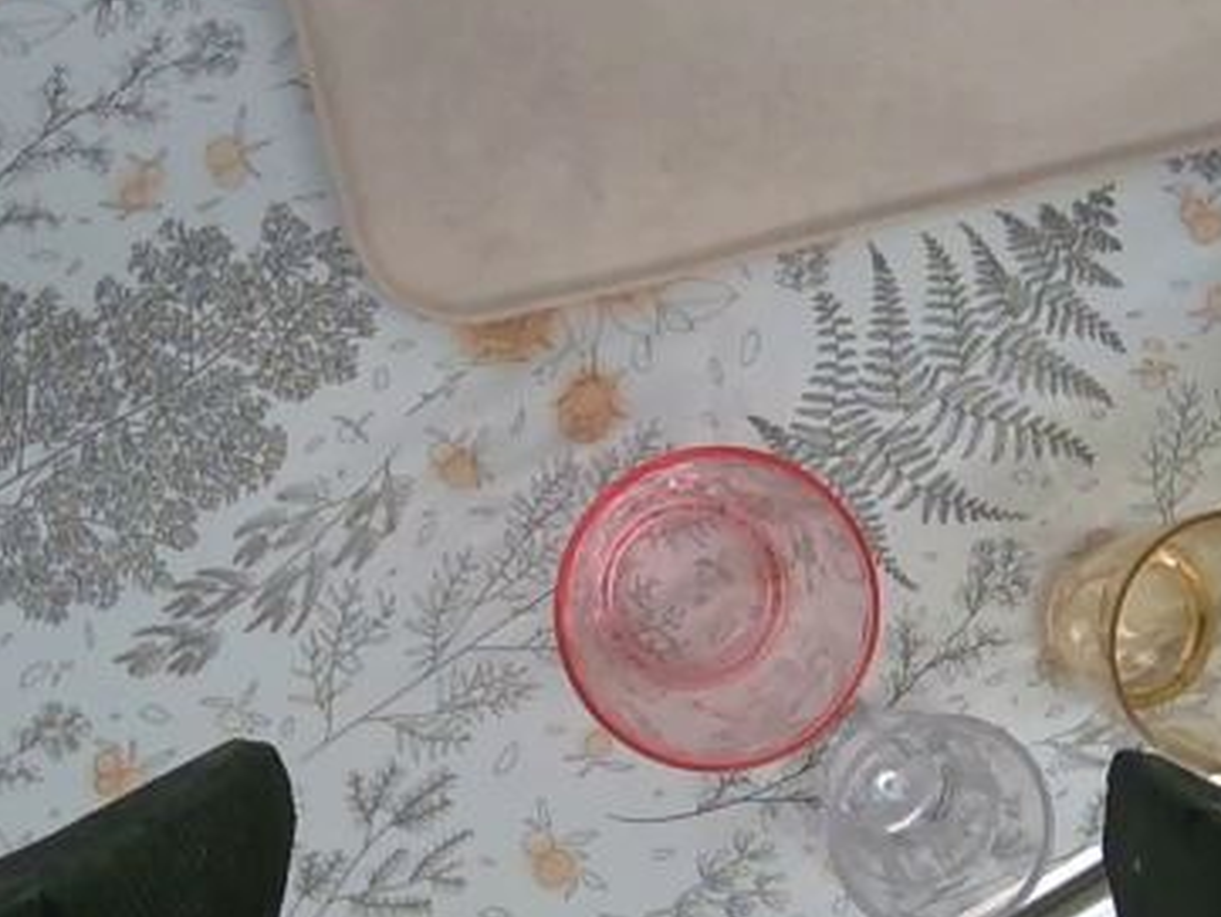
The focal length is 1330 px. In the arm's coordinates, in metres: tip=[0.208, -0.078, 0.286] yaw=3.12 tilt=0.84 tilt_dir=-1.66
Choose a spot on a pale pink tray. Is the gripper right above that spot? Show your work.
Pale pink tray: pixel (630, 38)
Spot straight below the gripper: (639, 635)
Offset right in the picture ≈ -0.002 m
Offset up in the picture ≈ 0.188 m
Picture right, in the arm's axes = (cos(yaw), sin(yaw)) = (cos(3.12), sin(3.12)) = (-1.000, 0.022)
Picture up, in the arm's axes = (-sin(yaw), cos(yaw)) = (-0.022, -1.000)
Move = offset right × picture right + offset up × picture up = -0.002 × (-1.000, 0.022) + 0.188 × (-0.022, -1.000) = (-0.002, -0.188) m
New position = tip + move = (0.208, -0.078) + (-0.002, -0.188) = (0.206, -0.266) m
Length of the move = √((-0.002)² + (-0.188)²) = 0.188 m
Lined up (within 0.02 m)? 0.188 ≥ 0.02, so no
